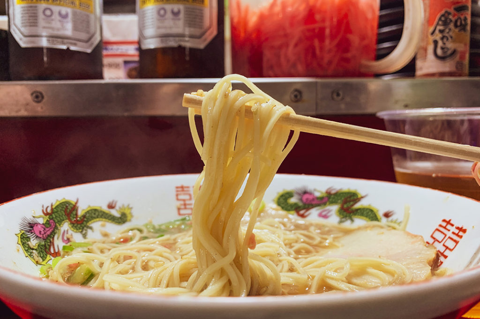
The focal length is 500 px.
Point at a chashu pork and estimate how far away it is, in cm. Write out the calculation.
Position in the image: (389, 248)
Endpoints: (338, 238), (437, 259)
Apparent size = √((437 - 338)² + (259 - 238)²) = 101 px
True size ≈ 4.6 cm
Depth = focal length × true size / apparent size = 500 × 4.6 / 101 = 22.8 cm
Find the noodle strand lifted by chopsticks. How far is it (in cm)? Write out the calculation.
Position in the image: (226, 180)
Endpoints: (216, 293), (249, 80)
Apparent size = √((249 - 216)² + (293 - 80)²) = 216 px
True size ≈ 7.9 cm
Depth = focal length × true size / apparent size = 500 × 7.9 / 216 = 18.3 cm
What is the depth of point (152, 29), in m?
0.30
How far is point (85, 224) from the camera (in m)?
0.25
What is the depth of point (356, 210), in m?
0.27
